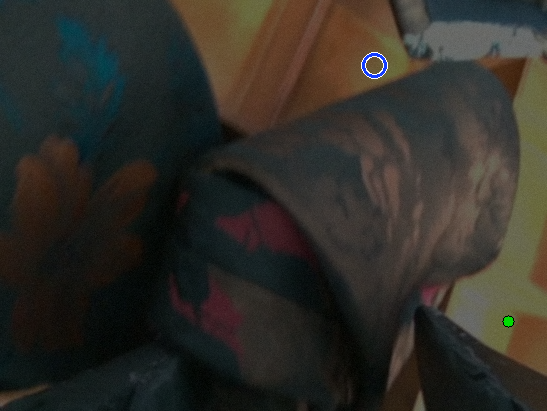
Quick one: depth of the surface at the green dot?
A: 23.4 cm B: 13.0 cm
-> A
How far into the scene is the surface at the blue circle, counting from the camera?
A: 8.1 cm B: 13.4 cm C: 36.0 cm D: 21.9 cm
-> D
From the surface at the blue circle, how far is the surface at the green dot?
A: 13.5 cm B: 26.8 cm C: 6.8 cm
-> A
